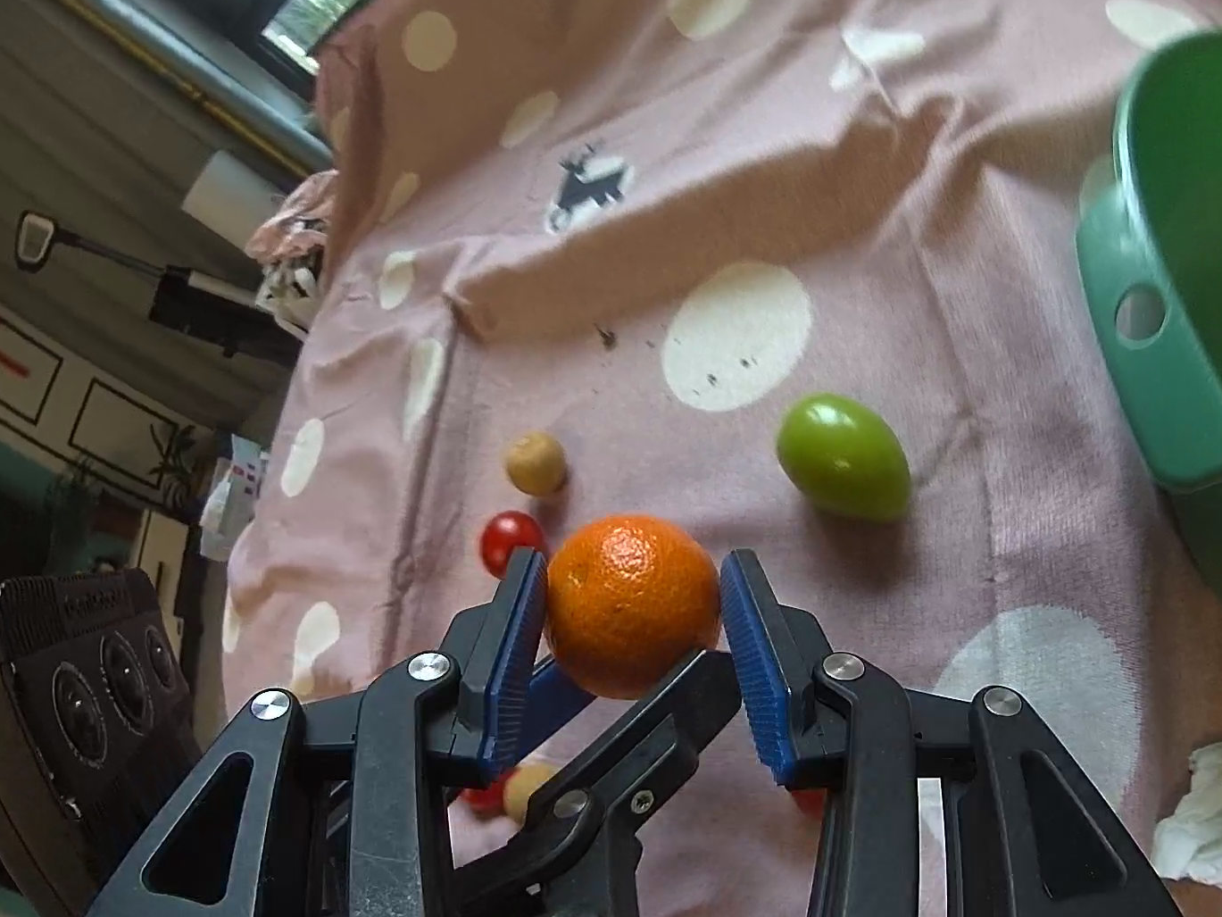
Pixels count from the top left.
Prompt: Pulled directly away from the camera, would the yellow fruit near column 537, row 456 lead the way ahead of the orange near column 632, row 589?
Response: Yes.

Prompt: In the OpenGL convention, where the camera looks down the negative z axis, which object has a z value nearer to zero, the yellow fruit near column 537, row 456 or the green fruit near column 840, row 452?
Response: The green fruit.

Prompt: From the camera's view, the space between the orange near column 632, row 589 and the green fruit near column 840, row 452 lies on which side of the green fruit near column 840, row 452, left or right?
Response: Left.

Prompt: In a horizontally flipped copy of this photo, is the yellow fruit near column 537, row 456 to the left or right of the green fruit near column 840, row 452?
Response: Right.

